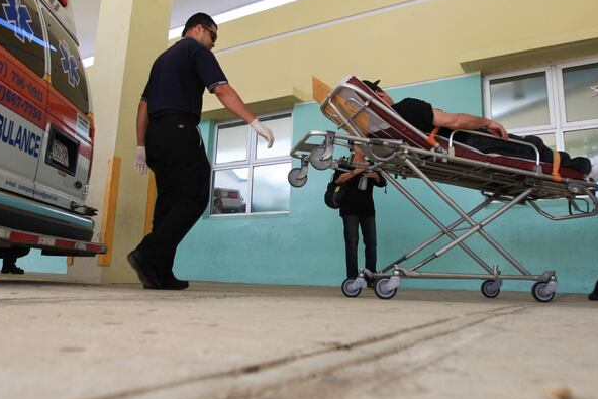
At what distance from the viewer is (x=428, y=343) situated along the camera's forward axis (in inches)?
35.8

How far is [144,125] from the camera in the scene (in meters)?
2.97

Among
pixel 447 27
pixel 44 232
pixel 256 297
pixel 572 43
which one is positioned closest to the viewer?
pixel 256 297

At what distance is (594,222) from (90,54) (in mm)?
10301

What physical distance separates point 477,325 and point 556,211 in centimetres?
406

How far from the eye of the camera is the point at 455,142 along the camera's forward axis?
274 cm

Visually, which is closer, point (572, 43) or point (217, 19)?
point (572, 43)

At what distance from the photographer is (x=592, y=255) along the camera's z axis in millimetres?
4501

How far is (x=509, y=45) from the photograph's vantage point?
4918 millimetres

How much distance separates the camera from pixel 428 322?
1.23 metres

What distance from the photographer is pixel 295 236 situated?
6044 millimetres

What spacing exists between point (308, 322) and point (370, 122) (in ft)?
5.97

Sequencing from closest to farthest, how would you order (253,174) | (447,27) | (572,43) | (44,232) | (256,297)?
(256,297) < (44,232) < (572,43) < (447,27) < (253,174)

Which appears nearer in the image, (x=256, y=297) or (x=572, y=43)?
(x=256, y=297)

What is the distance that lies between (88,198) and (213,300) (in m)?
2.68

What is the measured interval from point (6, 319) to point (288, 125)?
5939 millimetres

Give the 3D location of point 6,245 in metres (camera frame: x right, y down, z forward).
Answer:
(-1.54, 0.24, 2.48)

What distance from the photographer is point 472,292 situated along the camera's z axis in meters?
4.32

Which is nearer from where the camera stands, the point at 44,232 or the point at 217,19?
the point at 44,232

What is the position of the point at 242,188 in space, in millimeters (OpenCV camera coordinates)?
(-828, -170, 6890)

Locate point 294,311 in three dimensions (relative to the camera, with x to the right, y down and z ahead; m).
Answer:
(-0.01, 0.34, 1.43)

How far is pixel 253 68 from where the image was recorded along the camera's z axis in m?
7.05

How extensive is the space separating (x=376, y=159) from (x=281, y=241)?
3.54m
